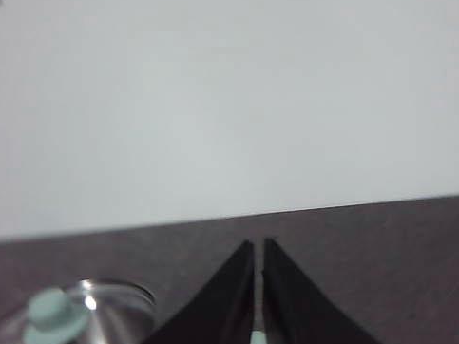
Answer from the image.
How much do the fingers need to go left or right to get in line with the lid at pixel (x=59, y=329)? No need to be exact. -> Estimate: 151 millimetres to the left.
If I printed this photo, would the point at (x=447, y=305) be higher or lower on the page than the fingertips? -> The point at (x=447, y=305) is lower in the photo.
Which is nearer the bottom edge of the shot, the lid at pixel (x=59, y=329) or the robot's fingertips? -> The lid at pixel (x=59, y=329) is closer to the bottom edge than the robot's fingertips.
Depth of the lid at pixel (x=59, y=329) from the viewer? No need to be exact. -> The depth is 329 millimetres.
